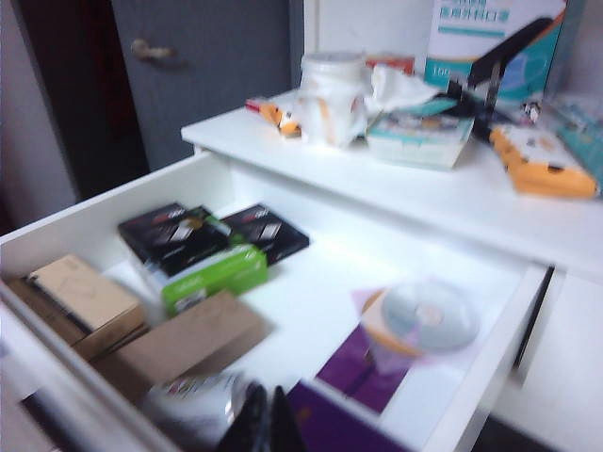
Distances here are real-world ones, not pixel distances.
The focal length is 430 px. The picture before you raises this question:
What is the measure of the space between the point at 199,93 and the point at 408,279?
1033 millimetres

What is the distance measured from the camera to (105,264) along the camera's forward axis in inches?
25.19

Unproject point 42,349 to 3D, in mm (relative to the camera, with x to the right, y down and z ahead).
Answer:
(-211, 100, 344)

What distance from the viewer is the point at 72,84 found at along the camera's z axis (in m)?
1.645

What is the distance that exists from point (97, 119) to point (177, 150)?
0.564 meters

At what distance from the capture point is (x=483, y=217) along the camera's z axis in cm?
47.1

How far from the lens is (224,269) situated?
0.567 meters

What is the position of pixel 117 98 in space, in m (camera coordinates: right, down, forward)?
(-0.804, -0.535, 1.825)

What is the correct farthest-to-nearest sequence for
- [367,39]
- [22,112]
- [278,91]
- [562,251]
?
[22,112]
[278,91]
[367,39]
[562,251]

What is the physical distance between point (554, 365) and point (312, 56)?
50.0 centimetres

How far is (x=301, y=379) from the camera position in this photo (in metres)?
0.489

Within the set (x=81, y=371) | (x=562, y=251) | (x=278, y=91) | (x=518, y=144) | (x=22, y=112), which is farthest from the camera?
(x=22, y=112)

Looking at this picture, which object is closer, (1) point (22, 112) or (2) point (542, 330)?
(2) point (542, 330)

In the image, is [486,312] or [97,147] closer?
[486,312]

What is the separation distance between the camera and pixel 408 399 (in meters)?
0.461

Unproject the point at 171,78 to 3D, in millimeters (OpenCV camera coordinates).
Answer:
(-417, -451, 1329)

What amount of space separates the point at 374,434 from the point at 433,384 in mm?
95

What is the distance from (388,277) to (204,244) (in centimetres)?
26.6

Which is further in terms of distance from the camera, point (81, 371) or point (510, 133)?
point (510, 133)

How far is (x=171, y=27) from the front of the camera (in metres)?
1.261

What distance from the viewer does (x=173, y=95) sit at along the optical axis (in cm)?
135.8

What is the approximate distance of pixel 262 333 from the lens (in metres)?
0.534

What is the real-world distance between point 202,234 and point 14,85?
152.0 cm
